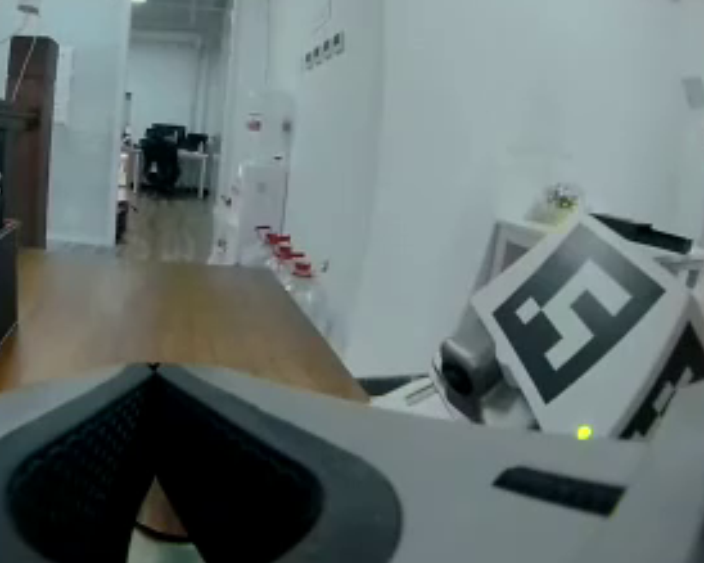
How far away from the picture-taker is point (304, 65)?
208.9 centimetres

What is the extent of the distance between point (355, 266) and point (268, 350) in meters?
1.206

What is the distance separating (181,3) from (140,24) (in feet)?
1.988

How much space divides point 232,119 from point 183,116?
209.6cm

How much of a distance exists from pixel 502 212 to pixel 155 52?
4555mm

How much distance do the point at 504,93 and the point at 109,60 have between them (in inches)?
112.43

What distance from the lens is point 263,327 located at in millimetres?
496

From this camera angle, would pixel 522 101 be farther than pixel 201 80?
No

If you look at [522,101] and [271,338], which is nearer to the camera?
[271,338]

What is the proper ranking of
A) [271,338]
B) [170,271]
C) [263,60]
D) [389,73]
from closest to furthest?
1. [271,338]
2. [170,271]
3. [389,73]
4. [263,60]

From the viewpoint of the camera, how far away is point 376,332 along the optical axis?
1.734 metres

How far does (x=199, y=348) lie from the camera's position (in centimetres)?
40.8

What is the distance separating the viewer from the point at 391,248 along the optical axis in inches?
63.72

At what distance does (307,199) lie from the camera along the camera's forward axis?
7.039 feet

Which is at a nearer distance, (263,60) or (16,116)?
(16,116)

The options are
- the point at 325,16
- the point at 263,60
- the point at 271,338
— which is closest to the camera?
the point at 271,338

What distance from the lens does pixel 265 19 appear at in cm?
279.0

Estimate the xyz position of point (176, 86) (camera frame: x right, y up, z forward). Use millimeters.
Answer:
(-2152, 2550, 4291)

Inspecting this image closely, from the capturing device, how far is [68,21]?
6.748ft

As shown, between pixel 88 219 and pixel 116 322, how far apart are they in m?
3.134

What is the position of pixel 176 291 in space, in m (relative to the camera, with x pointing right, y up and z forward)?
(-0.245, -0.024, 0.529)

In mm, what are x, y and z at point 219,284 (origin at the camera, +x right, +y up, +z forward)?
(-202, -10, 600)

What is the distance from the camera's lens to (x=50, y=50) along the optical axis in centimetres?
87.0
